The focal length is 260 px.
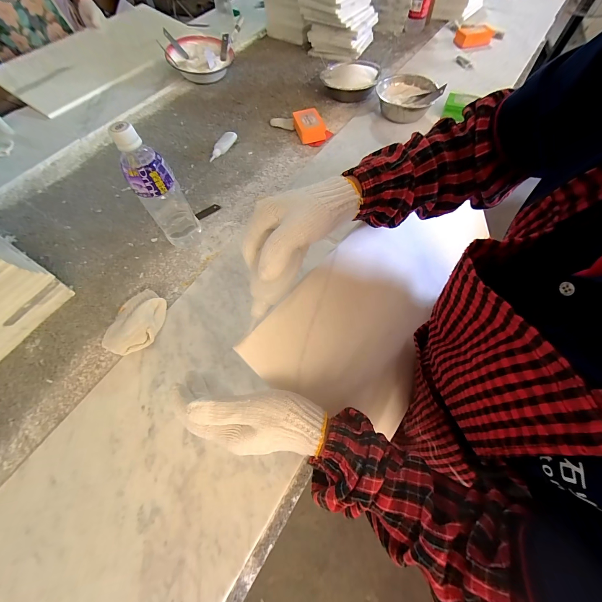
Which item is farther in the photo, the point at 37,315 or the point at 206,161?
the point at 206,161

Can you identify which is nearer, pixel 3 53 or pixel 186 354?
pixel 186 354

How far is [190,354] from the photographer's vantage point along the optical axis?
39.2cm

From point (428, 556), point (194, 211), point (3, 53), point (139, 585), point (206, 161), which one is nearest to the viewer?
point (428, 556)

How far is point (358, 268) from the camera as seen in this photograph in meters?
0.362

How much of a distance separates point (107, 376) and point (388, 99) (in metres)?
0.839

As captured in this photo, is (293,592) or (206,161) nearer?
(206,161)

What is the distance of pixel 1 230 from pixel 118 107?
1.587 feet

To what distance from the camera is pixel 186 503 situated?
311mm

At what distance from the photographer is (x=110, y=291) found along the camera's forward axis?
464 millimetres

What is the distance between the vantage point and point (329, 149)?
0.600 metres

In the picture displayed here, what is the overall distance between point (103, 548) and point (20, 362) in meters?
0.309

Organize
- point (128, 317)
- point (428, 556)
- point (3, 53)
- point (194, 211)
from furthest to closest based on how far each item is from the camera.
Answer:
point (3, 53), point (194, 211), point (128, 317), point (428, 556)

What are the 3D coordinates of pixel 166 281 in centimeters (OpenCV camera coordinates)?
(-24.2, -3.4, 46.8)

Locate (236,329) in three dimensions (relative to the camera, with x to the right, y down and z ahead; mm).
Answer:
(-101, 45, 409)

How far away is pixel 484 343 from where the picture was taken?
0.698ft

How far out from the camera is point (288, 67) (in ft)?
2.635

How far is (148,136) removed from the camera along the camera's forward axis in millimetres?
685

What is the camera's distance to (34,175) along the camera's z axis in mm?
619

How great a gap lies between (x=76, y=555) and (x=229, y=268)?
40.3 cm

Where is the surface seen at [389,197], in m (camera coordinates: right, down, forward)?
(0.096, -0.112, 0.282)

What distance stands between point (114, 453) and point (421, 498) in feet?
1.188

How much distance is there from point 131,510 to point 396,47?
1.291 metres
